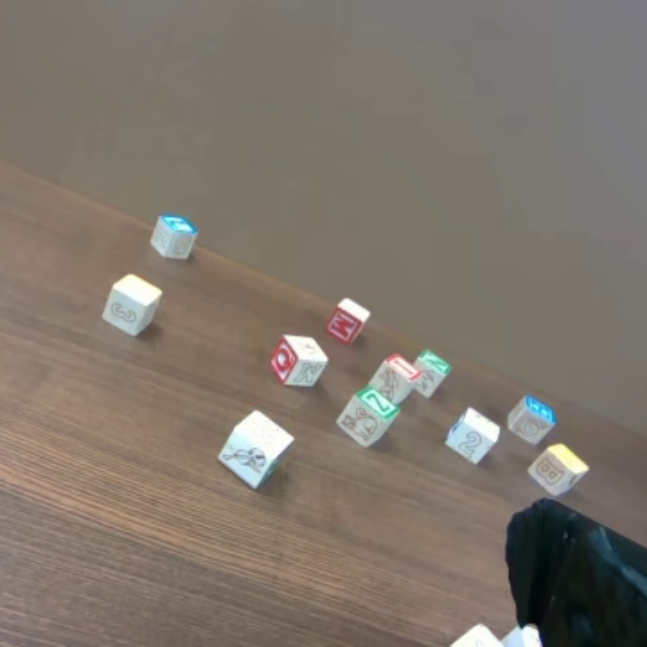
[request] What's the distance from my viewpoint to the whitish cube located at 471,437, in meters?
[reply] 0.484 m
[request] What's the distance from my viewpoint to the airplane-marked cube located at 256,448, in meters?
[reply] 0.350 m
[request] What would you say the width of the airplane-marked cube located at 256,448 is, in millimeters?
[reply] 33 mm
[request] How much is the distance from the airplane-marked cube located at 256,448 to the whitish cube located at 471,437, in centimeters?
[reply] 22.7 cm
